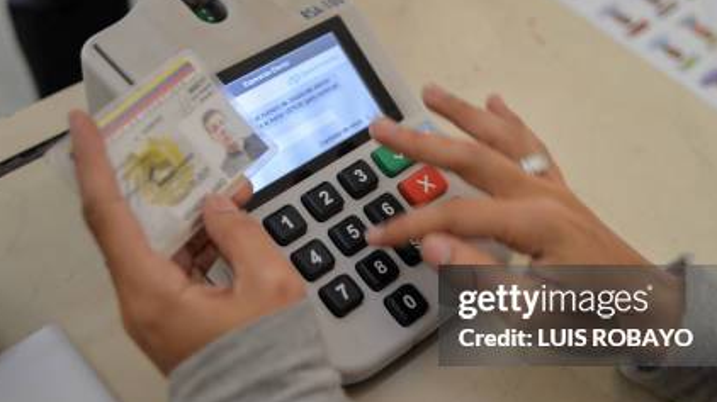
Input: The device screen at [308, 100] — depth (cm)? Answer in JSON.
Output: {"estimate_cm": 52.5}
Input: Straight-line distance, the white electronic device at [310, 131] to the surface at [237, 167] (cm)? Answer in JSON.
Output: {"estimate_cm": 5.4}
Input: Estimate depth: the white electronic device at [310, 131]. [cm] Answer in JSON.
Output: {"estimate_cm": 52.3}
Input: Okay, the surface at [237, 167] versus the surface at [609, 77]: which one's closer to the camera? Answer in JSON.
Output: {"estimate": "surface at [237, 167]"}
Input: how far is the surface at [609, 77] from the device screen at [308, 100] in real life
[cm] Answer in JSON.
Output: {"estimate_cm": 21.4}
